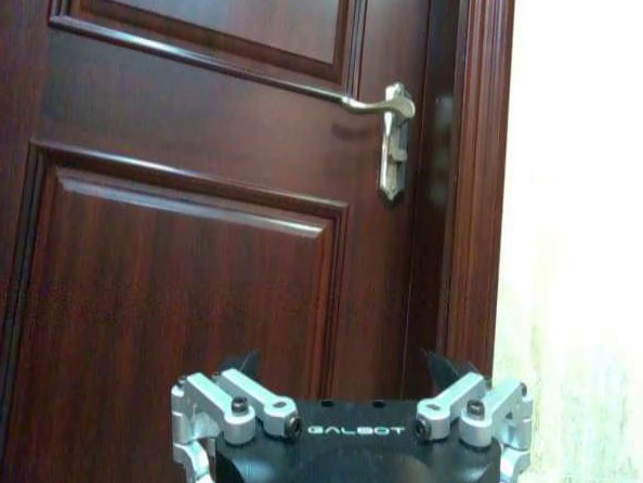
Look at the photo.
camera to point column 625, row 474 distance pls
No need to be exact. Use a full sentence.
The camera is separated from point column 625, row 474 by 502 millimeters.
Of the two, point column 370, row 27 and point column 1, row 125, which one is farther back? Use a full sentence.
Comparing point column 370, row 27 with point column 1, row 125, the object at greater depth is point column 370, row 27.
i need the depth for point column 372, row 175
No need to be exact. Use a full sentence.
From where the picture was taken, point column 372, row 175 is about 567 millimeters away.
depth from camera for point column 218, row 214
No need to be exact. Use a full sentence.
The estimated depth of point column 218, row 214 from the camera is 519 millimeters.
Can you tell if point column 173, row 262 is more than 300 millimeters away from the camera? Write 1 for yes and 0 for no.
1
